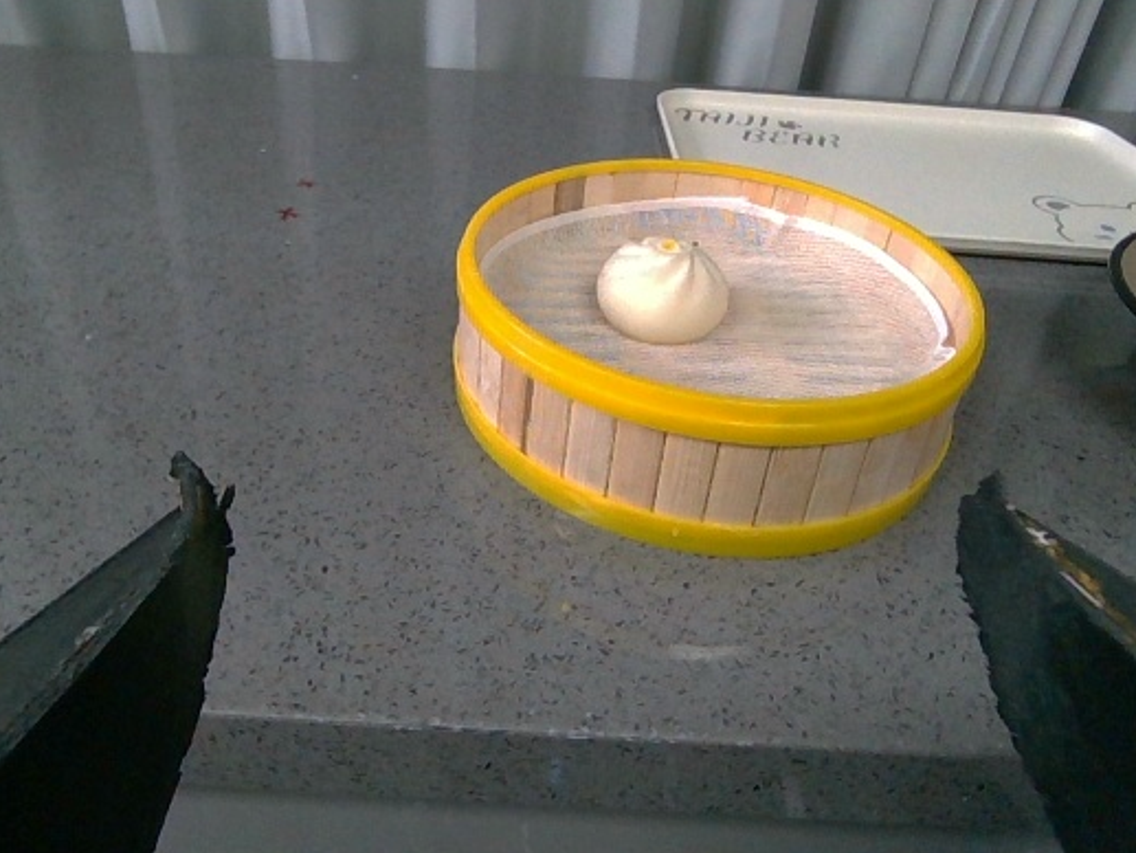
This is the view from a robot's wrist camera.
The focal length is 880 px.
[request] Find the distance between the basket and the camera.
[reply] 11.6 in
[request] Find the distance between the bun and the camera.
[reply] 14.5 in
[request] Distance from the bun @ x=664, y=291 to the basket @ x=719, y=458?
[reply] 3.8 in
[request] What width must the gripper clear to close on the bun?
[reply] 2.2 in
